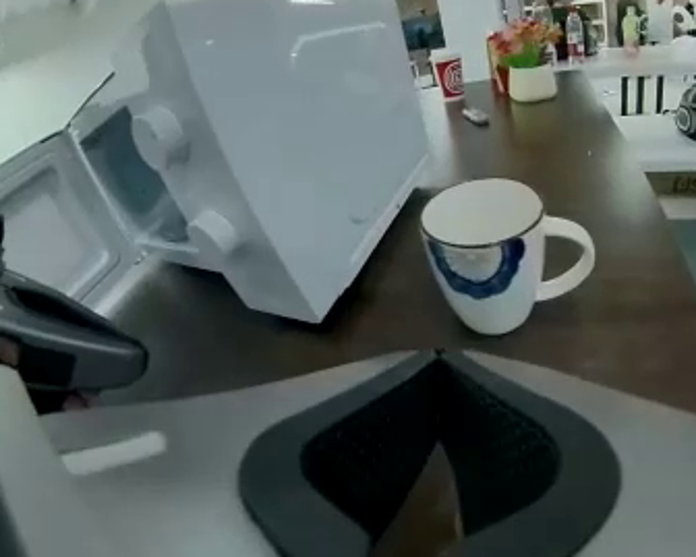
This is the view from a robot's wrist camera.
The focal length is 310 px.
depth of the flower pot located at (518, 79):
51.1 centimeters
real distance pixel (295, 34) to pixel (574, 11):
122.5 centimeters
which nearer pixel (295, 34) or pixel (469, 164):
Pixel (295, 34)
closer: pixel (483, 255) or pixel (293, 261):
Pixel (483, 255)
